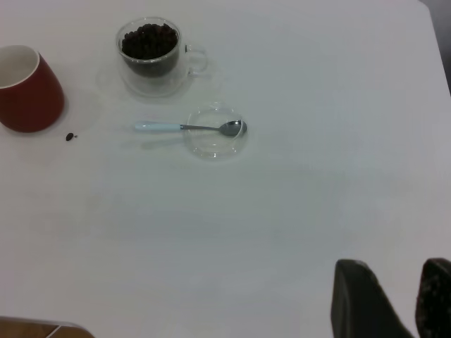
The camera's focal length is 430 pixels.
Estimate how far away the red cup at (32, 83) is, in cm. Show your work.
True size ≈ 10.8 cm
Endpoints: (32, 48), (32, 132)
Size in the image = 132 − 48 = 84 px
Depth = focal length × true size / size in the image = 430 × 10.8 / 84 = 55.3 cm
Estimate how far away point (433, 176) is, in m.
0.543
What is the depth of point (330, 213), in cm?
51.7
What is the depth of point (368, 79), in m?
0.626
